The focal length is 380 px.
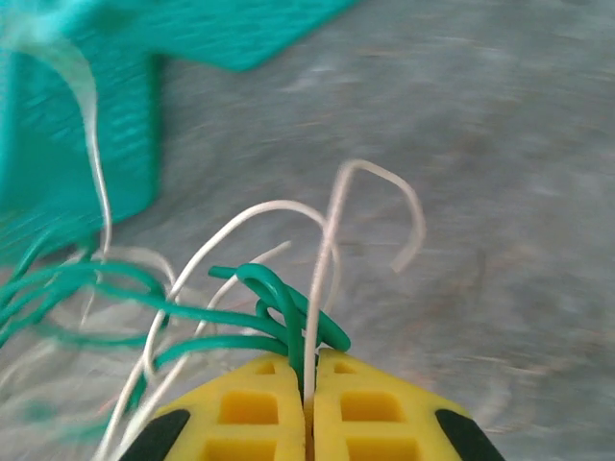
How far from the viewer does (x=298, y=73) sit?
0.703ft

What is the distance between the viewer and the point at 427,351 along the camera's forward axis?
15.2cm

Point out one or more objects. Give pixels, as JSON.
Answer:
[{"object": "whitish wire", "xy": [322, 269]}, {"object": "green wire", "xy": [288, 304]}]

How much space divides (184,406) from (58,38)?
0.15 m

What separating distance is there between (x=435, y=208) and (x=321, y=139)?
0.07m

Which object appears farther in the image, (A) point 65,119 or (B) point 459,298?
(A) point 65,119

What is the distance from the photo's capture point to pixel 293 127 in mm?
209

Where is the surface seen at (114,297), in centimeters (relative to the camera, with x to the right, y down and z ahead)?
(-14.0, 5.0, 26.5)

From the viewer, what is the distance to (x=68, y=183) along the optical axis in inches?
7.79

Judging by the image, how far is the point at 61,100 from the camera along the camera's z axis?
195mm

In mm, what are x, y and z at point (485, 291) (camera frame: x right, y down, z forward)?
(68, 25, 145)

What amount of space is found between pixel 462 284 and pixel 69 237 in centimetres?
27.4

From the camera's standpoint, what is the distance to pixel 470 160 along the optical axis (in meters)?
0.16

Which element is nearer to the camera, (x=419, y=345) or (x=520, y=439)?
(x=520, y=439)

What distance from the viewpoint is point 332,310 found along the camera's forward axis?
0.581 ft

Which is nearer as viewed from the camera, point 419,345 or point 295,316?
point 295,316

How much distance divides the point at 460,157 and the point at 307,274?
0.09 m

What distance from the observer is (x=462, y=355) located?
0.14 metres
